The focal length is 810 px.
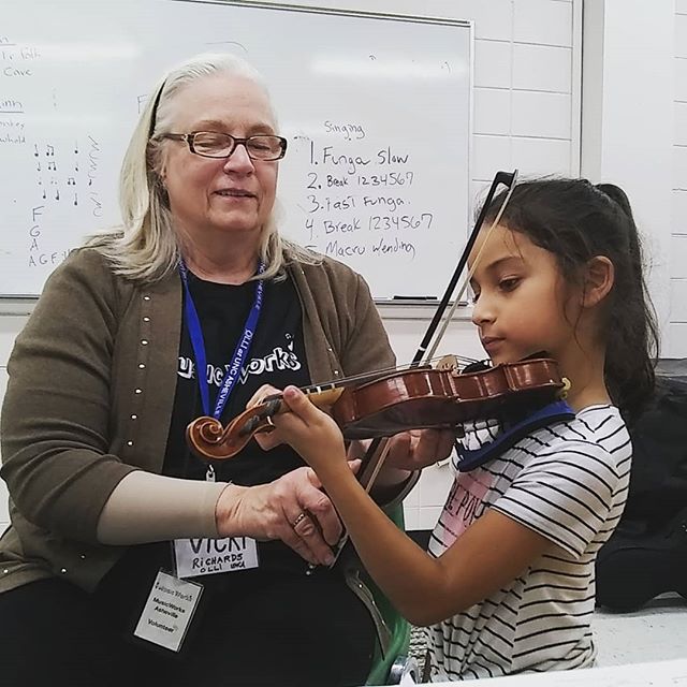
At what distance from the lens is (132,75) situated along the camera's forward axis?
7.87 ft

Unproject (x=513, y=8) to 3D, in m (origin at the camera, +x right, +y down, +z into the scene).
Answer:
(0.56, -1.11, 2.68)

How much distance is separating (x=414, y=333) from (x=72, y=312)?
1.57m

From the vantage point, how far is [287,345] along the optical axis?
1272mm

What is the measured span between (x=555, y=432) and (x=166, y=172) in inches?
28.4

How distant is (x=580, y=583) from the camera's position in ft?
3.34

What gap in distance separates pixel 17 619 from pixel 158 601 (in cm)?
18

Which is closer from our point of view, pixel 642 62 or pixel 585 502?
pixel 585 502

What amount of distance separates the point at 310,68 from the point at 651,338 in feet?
5.49

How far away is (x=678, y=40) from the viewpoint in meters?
2.85

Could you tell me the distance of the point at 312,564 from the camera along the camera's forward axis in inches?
44.8

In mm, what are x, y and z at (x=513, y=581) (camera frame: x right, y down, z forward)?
(212, 296, 1009)

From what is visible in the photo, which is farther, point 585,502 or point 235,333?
point 235,333

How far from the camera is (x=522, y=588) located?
3.29ft

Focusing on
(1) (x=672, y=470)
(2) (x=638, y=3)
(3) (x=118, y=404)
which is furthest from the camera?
(2) (x=638, y=3)

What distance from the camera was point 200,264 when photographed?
1309 mm

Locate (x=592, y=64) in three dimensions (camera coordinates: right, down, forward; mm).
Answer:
(833, -934, 2719)

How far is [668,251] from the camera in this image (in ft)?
9.13

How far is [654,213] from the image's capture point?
2736 millimetres

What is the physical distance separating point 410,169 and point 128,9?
0.97 m

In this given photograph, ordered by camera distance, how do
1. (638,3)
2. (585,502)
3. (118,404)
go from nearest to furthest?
(585,502) → (118,404) → (638,3)

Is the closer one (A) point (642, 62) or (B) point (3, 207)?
(B) point (3, 207)

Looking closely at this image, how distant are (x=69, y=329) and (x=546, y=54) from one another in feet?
7.04
